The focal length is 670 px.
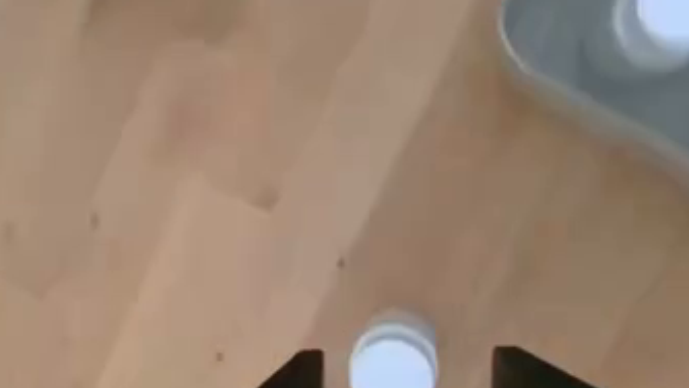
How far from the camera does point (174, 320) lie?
36.2 centimetres

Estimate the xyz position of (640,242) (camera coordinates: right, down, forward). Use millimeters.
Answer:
(148, 24, 332)

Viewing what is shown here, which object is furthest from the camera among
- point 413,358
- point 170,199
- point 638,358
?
point 170,199

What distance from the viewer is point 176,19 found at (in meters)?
0.36

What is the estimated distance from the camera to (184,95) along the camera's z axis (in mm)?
362

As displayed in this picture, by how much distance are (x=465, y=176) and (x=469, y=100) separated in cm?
3.8

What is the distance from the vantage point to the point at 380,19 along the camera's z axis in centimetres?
35.0

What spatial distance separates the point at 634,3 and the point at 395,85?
0.12 meters

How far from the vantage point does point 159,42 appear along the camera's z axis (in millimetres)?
364

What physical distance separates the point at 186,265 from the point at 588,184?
8.43 inches

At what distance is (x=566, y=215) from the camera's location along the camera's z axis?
33.7cm

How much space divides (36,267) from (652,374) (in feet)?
1.10

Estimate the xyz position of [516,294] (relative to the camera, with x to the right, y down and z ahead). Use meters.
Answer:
(0.088, 0.052, 0.339)

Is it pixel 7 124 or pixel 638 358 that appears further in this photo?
pixel 7 124

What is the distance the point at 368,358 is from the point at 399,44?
0.16 m

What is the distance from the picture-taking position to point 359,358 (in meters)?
0.28

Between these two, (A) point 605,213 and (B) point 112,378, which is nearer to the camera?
(A) point 605,213

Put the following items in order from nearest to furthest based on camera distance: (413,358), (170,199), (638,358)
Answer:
1. (413,358)
2. (638,358)
3. (170,199)

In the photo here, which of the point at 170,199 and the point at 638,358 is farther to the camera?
the point at 170,199

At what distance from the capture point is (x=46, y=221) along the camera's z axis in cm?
37.2

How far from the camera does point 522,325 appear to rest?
0.34 meters

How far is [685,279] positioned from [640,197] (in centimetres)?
4.7

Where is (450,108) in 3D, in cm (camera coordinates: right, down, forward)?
(5.4, -4.3, 34.5)
